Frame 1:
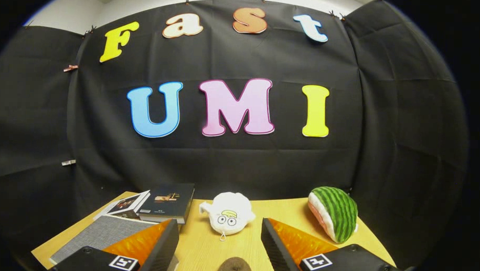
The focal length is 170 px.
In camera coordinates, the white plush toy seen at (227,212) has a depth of 509 millimetres.
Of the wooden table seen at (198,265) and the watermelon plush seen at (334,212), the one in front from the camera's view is the wooden table.
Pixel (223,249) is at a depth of 417 millimetres.
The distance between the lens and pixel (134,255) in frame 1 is 62 millimetres.
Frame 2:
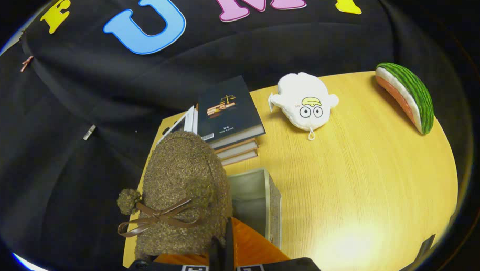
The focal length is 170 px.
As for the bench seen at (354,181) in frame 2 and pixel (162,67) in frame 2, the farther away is pixel (162,67) in frame 2.
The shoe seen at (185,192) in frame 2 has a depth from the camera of 114 millimetres.
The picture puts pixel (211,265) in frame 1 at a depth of 340 millimetres.
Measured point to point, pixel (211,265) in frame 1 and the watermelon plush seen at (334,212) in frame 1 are 405 millimetres apart.
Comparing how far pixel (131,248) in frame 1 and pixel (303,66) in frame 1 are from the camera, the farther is pixel (303,66) in frame 1.
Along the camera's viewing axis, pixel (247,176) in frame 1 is 872 millimetres out.
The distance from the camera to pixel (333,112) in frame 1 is 842 millimetres.
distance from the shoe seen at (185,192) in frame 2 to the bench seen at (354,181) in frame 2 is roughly 379 millimetres
